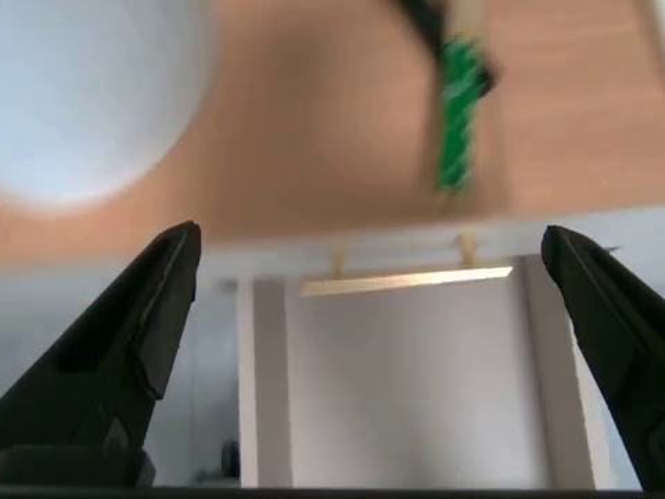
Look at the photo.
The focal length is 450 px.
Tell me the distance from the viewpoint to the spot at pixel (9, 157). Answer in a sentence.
The spot at pixel (9, 157) sits about 7.3 in away.

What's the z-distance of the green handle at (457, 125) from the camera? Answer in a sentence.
It's about 8.0 in away.

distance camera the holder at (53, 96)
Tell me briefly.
Approximately 7.0 in.

